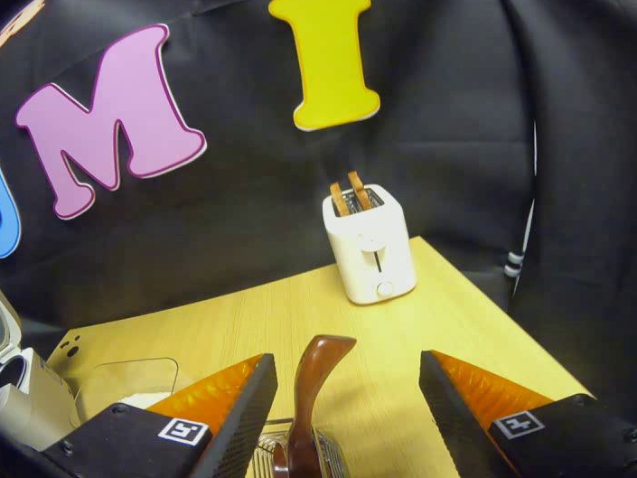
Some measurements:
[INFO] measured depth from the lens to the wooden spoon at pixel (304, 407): 172 mm
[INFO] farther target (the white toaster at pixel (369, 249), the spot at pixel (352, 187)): the spot at pixel (352, 187)
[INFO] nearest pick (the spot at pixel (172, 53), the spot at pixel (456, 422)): the spot at pixel (456, 422)
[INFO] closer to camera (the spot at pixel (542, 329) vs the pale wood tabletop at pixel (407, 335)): the pale wood tabletop at pixel (407, 335)
